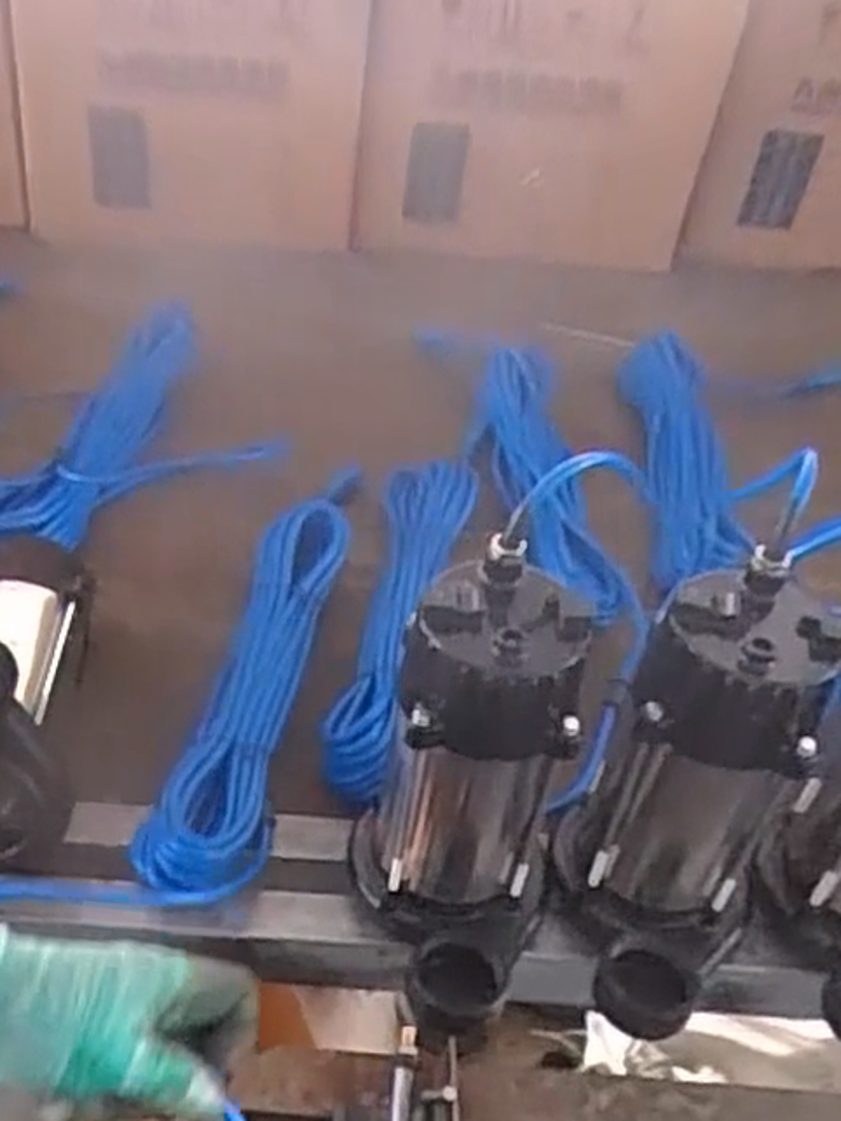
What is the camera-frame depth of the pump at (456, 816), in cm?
65.4
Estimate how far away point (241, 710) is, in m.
0.835
